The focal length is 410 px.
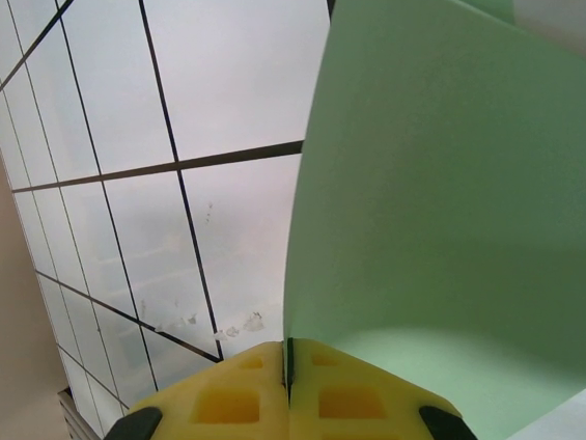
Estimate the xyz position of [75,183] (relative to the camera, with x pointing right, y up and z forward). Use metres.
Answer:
(-0.162, 0.027, 0.298)

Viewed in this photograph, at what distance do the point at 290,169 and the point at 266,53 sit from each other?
0.038 meters

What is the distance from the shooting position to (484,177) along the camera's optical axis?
0.293 feet

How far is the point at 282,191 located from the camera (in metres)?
0.141

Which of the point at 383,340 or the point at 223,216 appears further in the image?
the point at 223,216

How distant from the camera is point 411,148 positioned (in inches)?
3.84

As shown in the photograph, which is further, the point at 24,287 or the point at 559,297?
the point at 24,287

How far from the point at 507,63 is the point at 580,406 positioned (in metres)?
0.075

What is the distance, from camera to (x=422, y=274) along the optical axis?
0.346 ft

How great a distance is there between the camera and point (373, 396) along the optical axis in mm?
69

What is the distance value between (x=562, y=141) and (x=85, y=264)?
0.342m

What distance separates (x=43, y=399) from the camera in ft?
1.979

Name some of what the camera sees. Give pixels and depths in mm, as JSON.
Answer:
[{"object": "paper", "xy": [446, 219], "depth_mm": 97}]

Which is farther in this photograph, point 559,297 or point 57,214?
point 57,214

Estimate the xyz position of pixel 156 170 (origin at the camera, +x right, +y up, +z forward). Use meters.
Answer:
(-0.068, 0.025, 0.202)

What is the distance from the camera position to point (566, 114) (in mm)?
77

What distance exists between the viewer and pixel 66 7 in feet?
0.749

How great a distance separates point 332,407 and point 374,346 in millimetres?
52
